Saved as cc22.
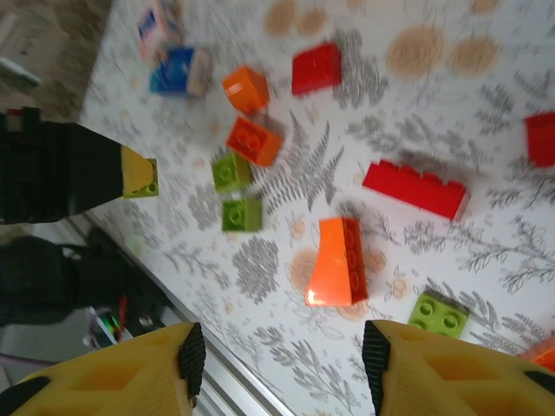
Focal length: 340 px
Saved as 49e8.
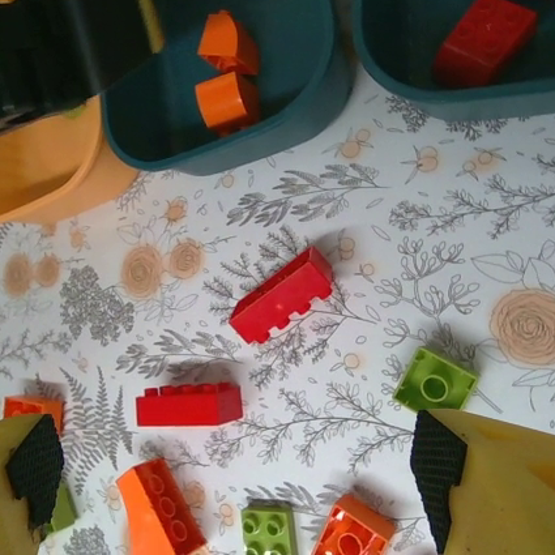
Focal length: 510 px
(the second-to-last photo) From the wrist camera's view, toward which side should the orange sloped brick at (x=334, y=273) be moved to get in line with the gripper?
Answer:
Left
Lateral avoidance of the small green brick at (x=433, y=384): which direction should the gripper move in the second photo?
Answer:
Left
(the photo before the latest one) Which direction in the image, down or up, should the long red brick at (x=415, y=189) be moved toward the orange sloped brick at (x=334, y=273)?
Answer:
Down
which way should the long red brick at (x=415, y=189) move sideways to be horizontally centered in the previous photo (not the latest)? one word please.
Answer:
Left
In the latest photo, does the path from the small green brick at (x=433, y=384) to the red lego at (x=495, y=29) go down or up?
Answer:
Up
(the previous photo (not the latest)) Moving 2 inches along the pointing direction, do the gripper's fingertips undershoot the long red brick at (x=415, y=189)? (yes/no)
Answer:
Yes
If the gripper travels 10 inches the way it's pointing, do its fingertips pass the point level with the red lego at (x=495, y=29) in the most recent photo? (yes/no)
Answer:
Yes
